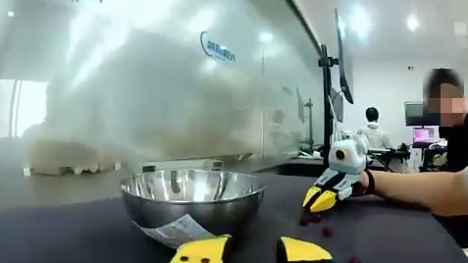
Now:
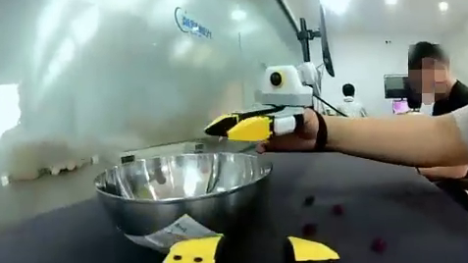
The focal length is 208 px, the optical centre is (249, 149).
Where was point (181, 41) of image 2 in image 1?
[205, 63]
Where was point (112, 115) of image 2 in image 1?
[137, 127]
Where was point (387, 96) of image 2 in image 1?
[407, 124]
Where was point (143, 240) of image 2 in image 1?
[154, 232]
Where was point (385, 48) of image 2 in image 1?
[407, 74]
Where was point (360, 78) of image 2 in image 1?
[382, 104]
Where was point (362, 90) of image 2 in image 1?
[384, 117]
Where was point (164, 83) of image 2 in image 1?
[187, 102]
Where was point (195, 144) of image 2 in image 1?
[214, 162]
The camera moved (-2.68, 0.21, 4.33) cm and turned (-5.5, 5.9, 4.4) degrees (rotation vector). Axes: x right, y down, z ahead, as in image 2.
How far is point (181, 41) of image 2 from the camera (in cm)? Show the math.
In image 1: (205, 63)
Lens distortion: too large to triangulate
Estimated depth: about 66.1 cm
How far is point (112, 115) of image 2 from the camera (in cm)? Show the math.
In image 1: (137, 127)
Lens distortion: too large to triangulate
Estimated depth: about 44.8 cm
